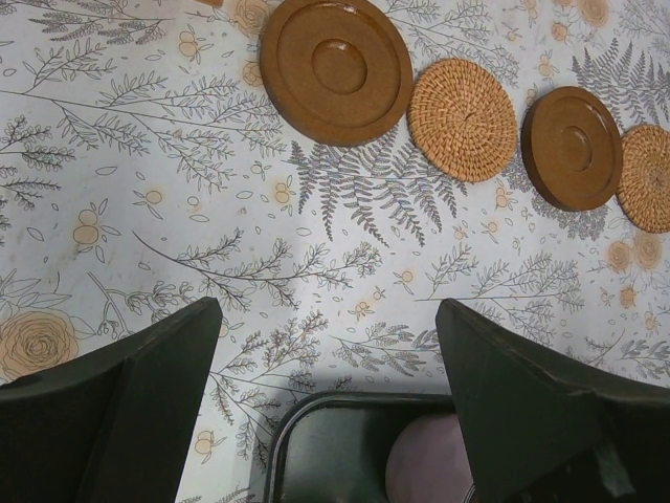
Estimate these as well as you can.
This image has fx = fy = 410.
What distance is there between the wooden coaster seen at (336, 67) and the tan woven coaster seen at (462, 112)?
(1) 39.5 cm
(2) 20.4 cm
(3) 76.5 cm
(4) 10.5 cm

4

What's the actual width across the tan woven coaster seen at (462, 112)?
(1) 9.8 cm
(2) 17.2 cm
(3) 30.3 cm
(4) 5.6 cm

1

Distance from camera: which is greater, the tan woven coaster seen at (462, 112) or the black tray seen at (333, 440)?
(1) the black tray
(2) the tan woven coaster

2

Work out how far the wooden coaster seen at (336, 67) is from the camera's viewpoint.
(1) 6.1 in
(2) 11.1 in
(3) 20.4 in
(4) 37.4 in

2

